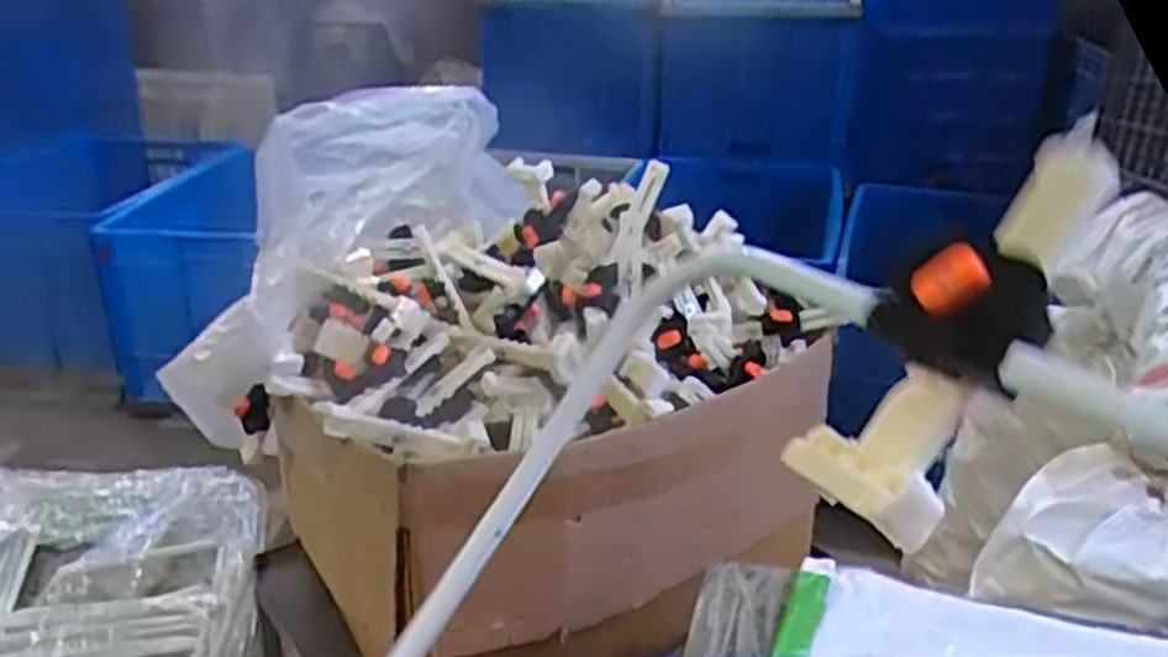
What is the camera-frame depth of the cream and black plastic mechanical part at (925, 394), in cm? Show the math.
Edge pixels: (1116, 161), (828, 503)
True size parallel to the image plane ≈ 20.9 cm
Size in pixels = sqrt((1116 - 828)^2 + (503 - 161)^2) = 447 px
Focal length ≈ 950 px
Depth = focal length * true size / size in pixels = 950 * 20.9 / 447 = 44.4 cm
